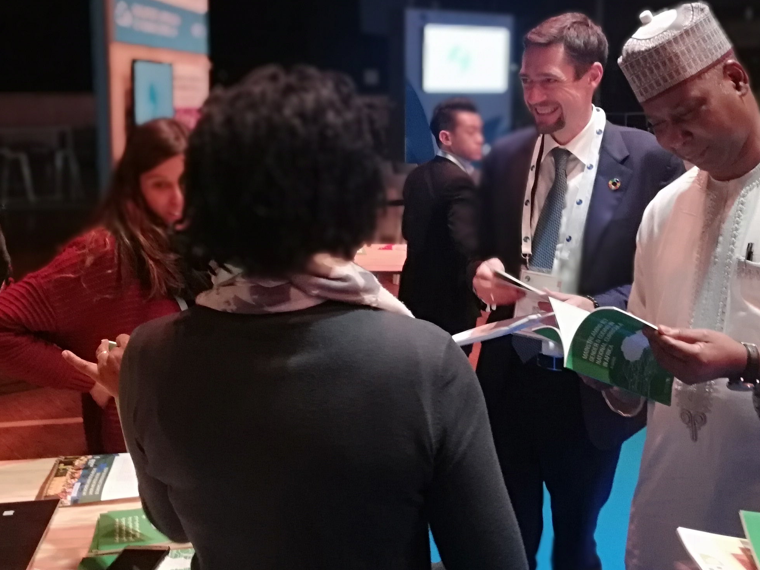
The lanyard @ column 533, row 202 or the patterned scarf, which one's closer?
The patterned scarf
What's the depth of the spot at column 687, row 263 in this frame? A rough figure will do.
1.6 m
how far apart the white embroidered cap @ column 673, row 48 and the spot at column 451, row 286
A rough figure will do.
0.9 m
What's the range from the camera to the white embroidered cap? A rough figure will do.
1.5 m
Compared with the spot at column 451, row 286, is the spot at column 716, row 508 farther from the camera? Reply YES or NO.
NO
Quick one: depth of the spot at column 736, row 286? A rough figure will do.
1.6 m
